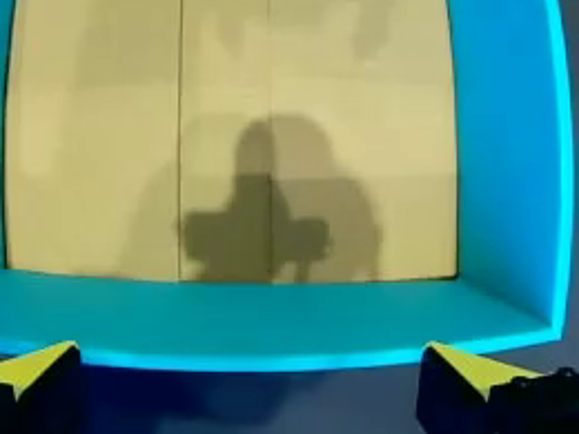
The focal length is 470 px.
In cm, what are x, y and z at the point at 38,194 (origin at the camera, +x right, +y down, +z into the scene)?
(-19.1, -1.4, 32.5)

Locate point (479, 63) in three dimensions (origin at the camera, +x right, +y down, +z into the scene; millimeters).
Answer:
(136, -105, 299)

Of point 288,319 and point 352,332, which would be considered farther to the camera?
point 288,319

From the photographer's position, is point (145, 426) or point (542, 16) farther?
point (145, 426)

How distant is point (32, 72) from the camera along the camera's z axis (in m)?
0.315

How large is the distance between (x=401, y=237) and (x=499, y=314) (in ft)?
0.364

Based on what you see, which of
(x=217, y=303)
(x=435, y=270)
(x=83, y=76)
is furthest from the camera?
(x=435, y=270)

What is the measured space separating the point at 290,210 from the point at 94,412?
0.777 feet

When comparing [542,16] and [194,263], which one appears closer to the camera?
[542,16]

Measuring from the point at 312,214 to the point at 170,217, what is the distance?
10.4 cm

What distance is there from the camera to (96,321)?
0.796 feet

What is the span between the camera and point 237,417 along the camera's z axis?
1.177 feet

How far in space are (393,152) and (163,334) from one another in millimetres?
210

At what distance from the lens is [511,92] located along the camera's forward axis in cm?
26.3

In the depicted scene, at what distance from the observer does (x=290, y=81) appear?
33.3 cm

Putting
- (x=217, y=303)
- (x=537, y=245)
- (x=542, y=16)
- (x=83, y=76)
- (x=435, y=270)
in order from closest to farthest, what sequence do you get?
(x=542, y=16)
(x=537, y=245)
(x=217, y=303)
(x=83, y=76)
(x=435, y=270)

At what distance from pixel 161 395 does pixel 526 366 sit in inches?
12.52

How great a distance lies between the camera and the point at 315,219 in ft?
1.125

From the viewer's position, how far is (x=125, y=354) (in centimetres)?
20.6

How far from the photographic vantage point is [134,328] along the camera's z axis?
9.44 inches

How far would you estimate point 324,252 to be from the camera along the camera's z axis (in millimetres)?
345

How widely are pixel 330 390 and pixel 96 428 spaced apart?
0.200m

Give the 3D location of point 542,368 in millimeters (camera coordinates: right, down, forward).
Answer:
(236, 145, 379)
